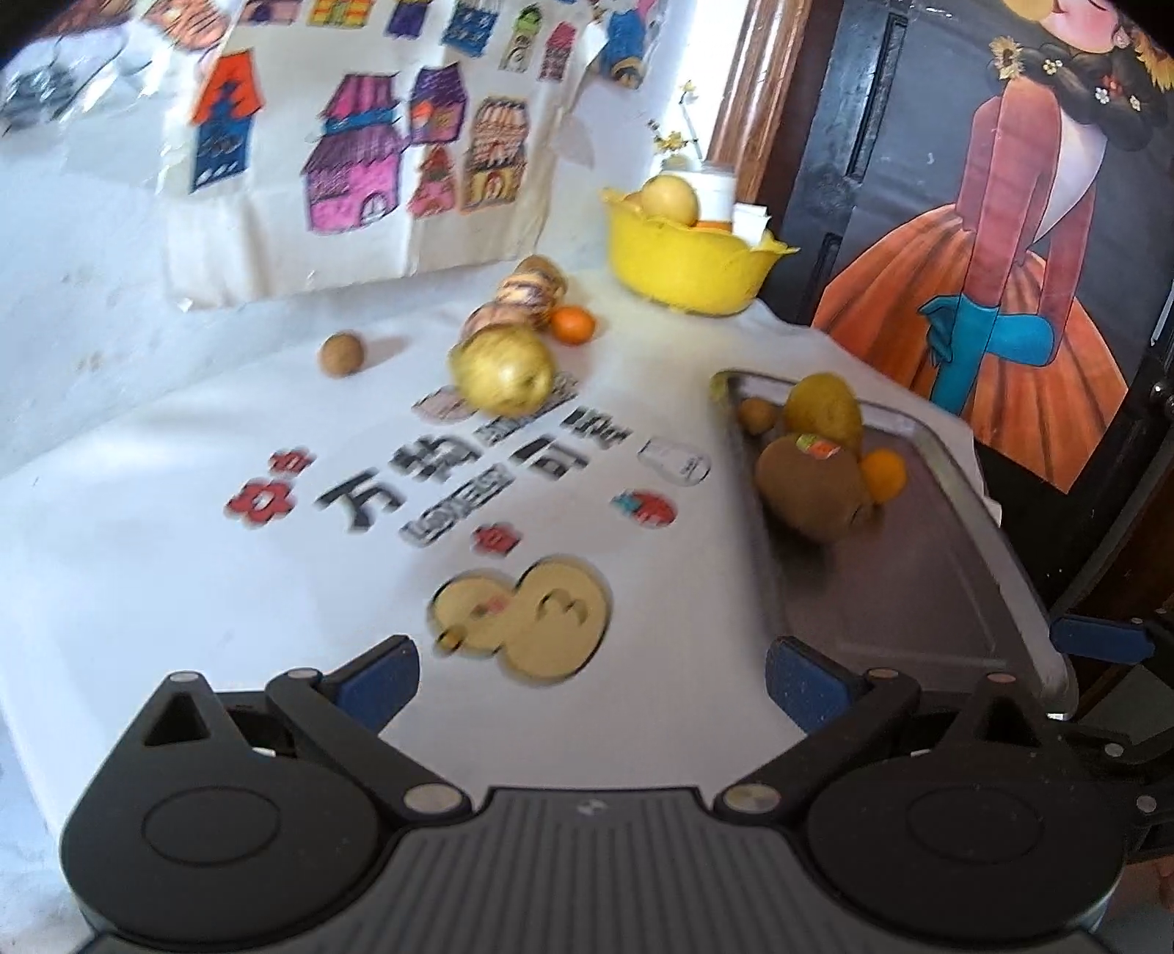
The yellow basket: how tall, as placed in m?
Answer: about 0.088 metres
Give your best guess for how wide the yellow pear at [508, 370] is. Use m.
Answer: about 0.052 metres
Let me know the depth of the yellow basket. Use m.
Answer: about 0.486 metres
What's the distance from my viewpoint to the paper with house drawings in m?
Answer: about 0.250 metres
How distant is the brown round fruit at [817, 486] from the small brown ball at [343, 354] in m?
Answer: about 0.272 metres
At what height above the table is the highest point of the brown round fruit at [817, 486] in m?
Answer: about 0.047 metres
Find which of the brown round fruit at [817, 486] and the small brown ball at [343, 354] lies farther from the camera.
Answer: the small brown ball
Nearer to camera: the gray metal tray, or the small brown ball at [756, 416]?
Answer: the gray metal tray
